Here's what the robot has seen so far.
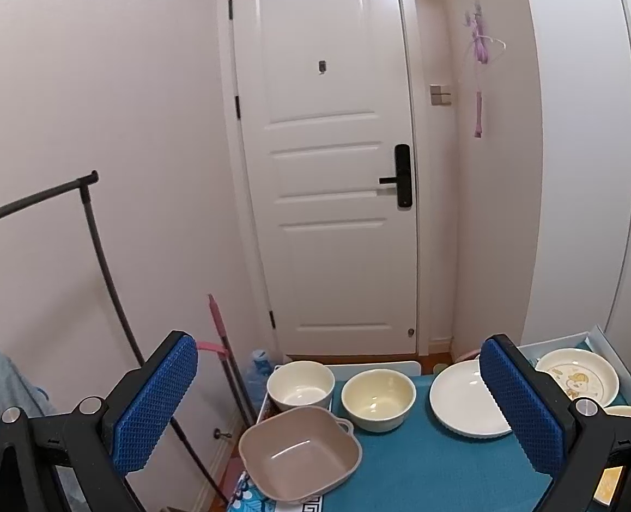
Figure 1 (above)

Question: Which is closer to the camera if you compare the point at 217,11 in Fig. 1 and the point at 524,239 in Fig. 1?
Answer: The point at 524,239 in Fig. 1

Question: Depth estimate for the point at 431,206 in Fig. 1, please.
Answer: About 51.6 inches

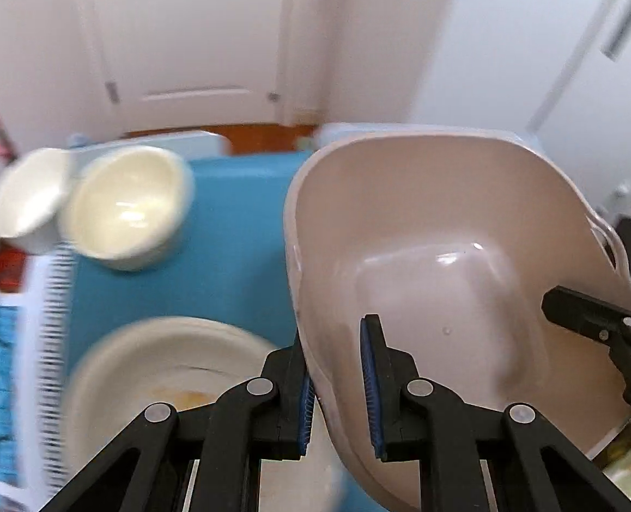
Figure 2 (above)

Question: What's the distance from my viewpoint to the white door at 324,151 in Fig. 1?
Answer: About 51.0 inches

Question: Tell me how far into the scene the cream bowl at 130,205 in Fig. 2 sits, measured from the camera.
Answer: About 11.7 inches

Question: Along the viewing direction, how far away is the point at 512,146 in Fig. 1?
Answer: About 28.0 inches

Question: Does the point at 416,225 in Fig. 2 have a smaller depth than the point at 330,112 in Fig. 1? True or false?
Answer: True

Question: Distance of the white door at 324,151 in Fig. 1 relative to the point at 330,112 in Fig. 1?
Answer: About 6.4 inches

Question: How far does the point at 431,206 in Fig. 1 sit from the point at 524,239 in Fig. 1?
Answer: About 24.8 inches

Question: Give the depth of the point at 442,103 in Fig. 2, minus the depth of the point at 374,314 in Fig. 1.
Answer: -40.4 inches

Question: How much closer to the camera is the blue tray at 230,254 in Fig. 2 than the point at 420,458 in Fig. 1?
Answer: 5.2 inches

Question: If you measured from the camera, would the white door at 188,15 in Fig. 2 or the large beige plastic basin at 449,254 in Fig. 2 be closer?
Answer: The large beige plastic basin

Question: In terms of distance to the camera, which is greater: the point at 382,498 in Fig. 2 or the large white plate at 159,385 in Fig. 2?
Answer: The large white plate at 159,385 in Fig. 2

